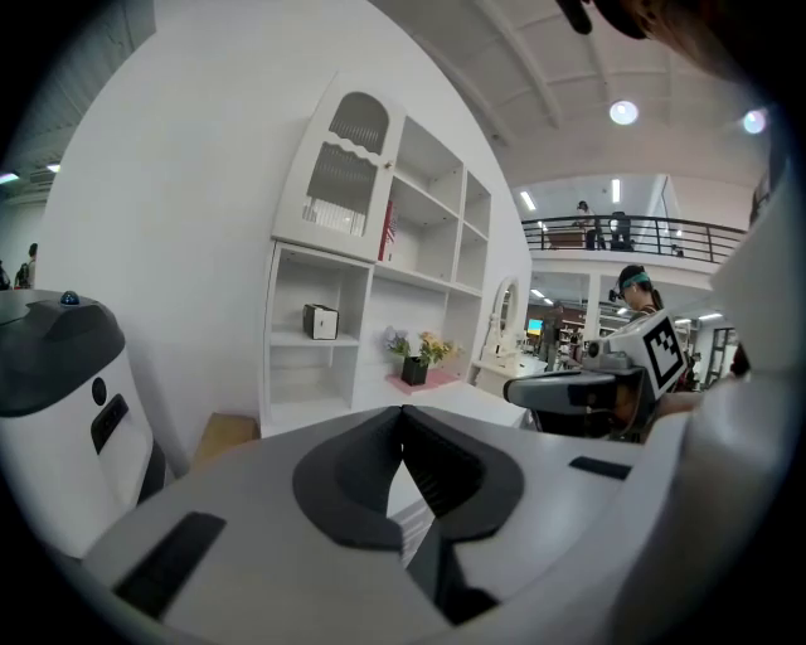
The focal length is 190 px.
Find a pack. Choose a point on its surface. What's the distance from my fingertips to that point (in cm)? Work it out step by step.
Where the fingertips would meet: at (414, 406), depth ≈ 11.0 cm
Pack: at (321, 324), depth ≈ 51.6 cm
Forward = object depth − fingertip depth = 51.6 − 11.0 = 40.6 cm
Right of the fingertips ≈ -23.3 cm
Down from the fingertips ≈ -3.8 cm
Distance = √(forward² + right² + down²) = √(40.6² + (-23.3)² + (-3.8)²) = 47.0 cm
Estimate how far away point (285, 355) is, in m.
0.665
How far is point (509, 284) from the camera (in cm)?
170.6
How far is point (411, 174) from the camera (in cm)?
87.3
